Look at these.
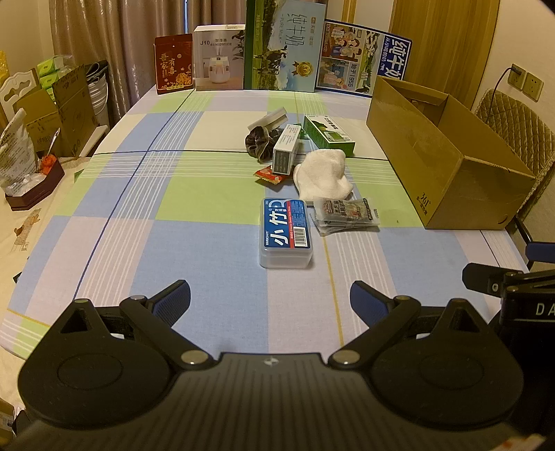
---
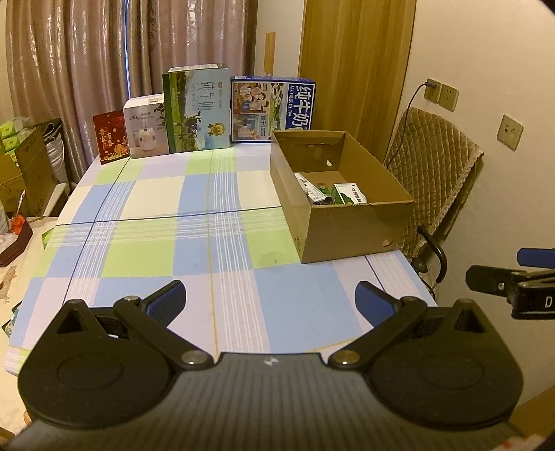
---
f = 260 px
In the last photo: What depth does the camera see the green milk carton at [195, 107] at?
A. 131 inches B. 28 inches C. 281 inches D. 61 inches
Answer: B
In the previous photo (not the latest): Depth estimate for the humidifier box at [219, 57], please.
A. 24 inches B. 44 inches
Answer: A
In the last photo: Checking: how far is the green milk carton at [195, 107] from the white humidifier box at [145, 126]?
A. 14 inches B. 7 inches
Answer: B
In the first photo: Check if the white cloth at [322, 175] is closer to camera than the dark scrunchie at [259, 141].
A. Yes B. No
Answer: A
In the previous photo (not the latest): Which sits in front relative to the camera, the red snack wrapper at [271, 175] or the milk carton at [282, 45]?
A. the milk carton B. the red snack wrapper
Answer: B
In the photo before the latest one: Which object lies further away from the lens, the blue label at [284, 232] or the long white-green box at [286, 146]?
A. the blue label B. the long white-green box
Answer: B
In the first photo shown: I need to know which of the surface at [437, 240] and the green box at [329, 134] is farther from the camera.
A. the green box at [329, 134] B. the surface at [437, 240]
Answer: A
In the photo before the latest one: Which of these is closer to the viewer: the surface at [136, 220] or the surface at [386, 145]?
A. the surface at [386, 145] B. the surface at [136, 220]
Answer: B
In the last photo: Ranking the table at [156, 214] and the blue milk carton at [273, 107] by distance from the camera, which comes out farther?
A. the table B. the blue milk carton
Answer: B
